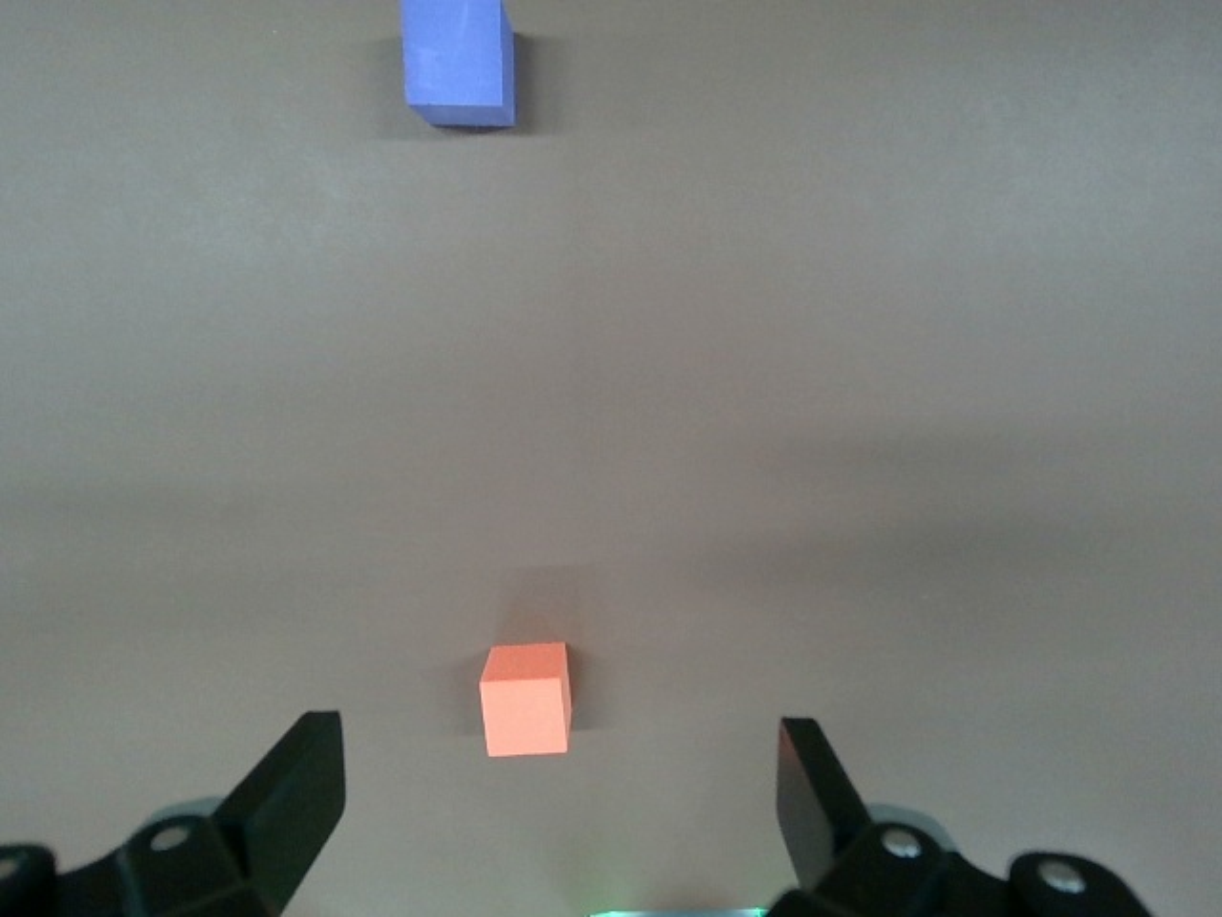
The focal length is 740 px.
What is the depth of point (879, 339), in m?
0.544
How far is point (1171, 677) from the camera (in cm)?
60.9
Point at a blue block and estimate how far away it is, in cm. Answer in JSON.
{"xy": [455, 39], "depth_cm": 43.5}
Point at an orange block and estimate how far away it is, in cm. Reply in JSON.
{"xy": [524, 682], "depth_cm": 54.4}
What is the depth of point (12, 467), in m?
0.557
